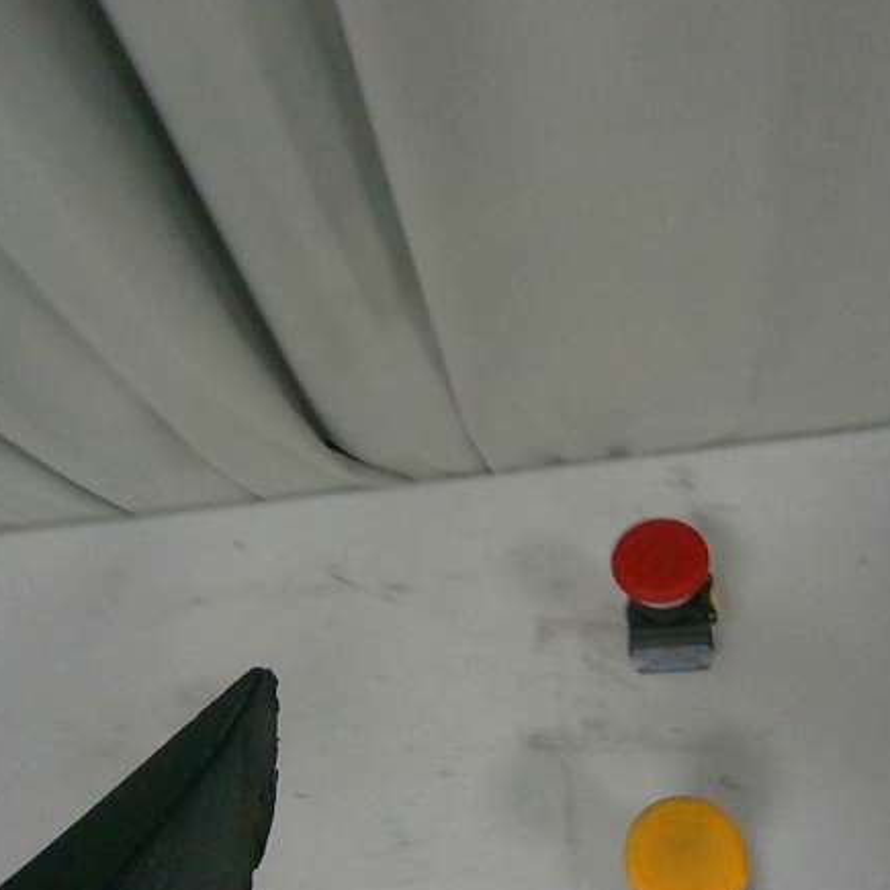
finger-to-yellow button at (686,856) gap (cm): 17.8
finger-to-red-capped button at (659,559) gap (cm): 21.9
